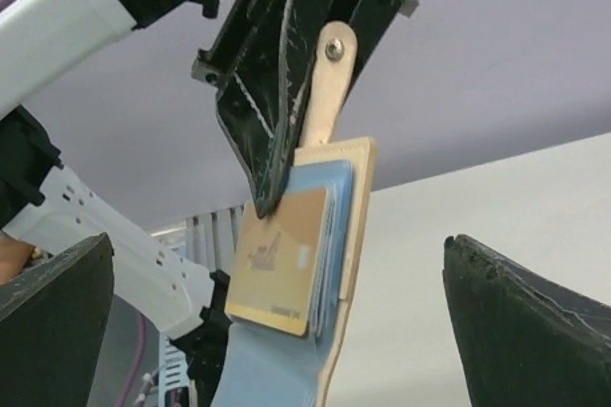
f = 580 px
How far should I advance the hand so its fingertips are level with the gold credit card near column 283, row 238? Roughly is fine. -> 0.05 m.
